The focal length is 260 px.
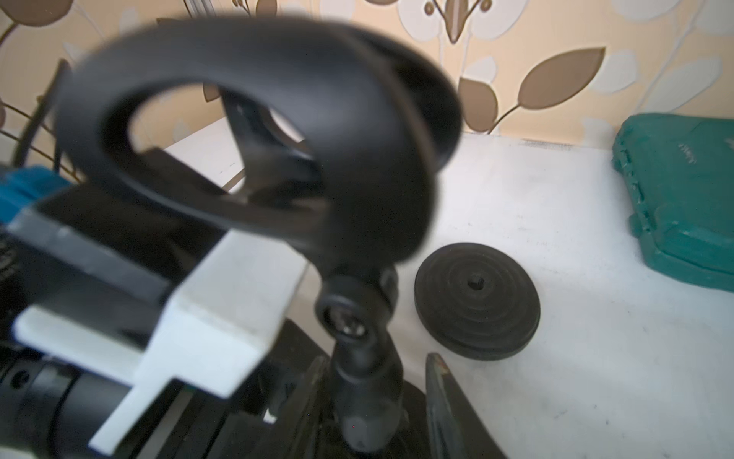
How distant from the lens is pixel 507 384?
0.201 meters

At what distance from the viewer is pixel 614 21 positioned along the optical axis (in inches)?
13.72

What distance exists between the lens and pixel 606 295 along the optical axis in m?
0.241

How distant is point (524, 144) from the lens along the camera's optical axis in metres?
0.447

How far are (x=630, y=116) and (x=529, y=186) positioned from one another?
0.538 ft

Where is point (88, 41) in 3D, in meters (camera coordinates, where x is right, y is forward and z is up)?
(-0.535, 0.482, 0.321)

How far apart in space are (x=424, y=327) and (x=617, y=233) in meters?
0.243

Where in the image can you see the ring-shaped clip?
(341,100)

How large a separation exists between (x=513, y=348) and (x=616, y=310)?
0.107 meters

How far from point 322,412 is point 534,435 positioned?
173 millimetres

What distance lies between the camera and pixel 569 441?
0.568 ft

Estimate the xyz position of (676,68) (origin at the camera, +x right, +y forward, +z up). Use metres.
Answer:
(0.414, 0.348, 0.199)

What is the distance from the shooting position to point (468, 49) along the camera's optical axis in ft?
1.421

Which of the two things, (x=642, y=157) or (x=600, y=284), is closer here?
(x=600, y=284)

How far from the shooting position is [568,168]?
38.2cm

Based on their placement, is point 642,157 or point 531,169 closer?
point 642,157

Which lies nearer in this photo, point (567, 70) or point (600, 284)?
point (600, 284)

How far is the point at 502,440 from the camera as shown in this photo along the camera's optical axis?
0.178 m
